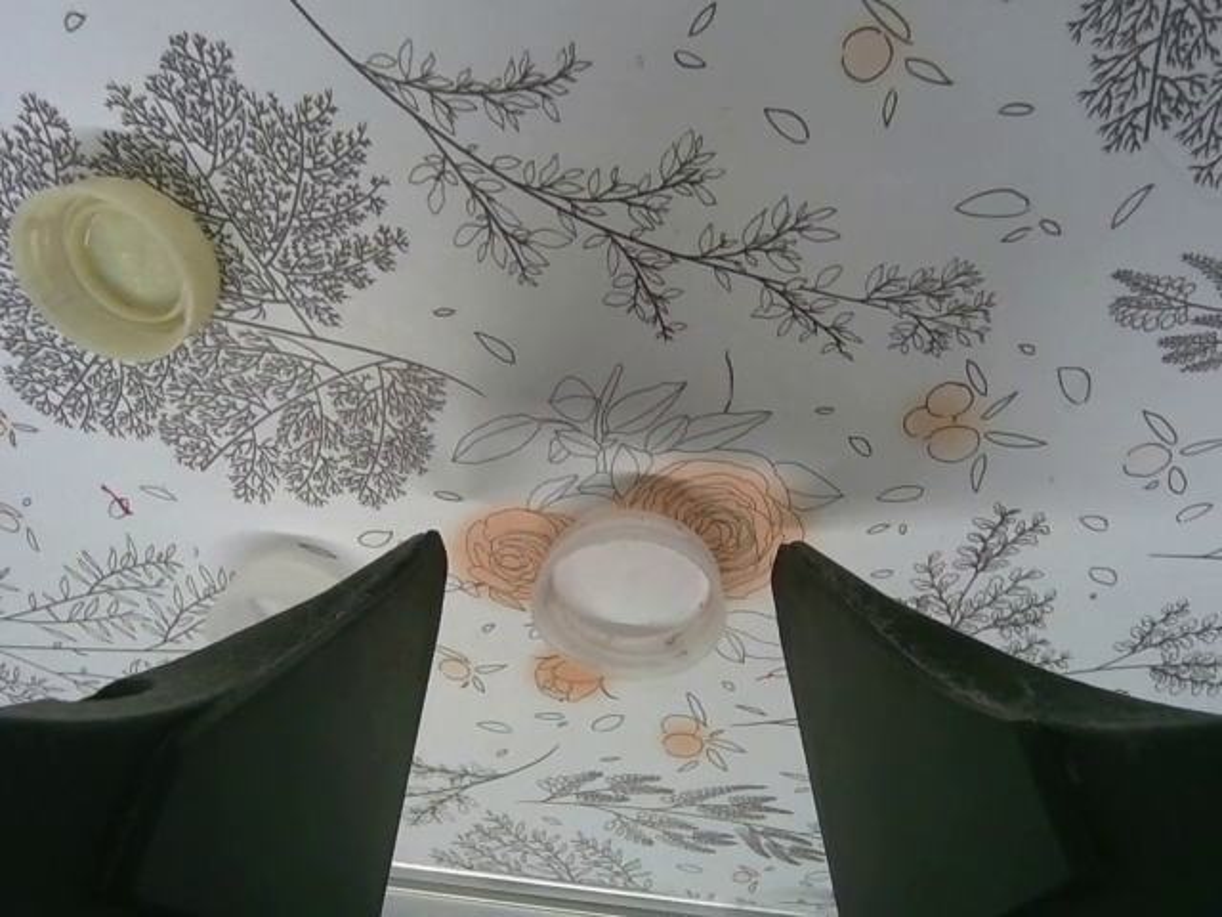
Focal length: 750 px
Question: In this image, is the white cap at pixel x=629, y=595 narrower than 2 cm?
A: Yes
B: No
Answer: B

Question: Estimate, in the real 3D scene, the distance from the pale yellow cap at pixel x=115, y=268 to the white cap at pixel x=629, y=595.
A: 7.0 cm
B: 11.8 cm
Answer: B

